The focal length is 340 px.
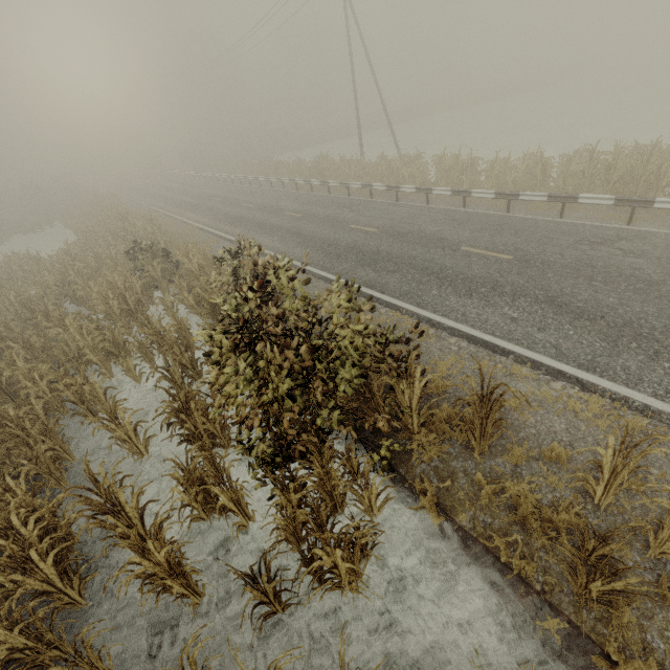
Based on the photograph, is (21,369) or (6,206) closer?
(21,369)

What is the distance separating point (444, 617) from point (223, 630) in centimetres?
306

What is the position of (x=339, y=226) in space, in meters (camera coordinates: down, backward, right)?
(-5.08, -15.70, 0.22)

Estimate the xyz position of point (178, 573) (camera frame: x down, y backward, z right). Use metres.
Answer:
(3.17, -4.46, -2.09)

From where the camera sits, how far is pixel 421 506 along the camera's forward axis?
5.27 m

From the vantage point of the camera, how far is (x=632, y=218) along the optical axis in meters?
11.2

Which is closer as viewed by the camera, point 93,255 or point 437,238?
point 437,238

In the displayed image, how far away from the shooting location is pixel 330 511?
5473 mm

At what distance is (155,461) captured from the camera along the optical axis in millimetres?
7414

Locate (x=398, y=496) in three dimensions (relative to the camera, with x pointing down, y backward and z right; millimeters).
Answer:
(2765, -5727, 1083)

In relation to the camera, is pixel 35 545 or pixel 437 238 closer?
pixel 35 545

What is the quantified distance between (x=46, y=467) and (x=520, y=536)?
8657 millimetres

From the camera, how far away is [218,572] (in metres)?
5.36

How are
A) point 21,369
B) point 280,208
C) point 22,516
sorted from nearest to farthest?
1. point 22,516
2. point 21,369
3. point 280,208

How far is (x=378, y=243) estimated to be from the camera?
13.2 metres

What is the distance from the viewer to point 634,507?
4.63 metres

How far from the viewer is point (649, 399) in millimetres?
5707

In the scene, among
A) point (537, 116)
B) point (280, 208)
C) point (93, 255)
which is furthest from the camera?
point (537, 116)
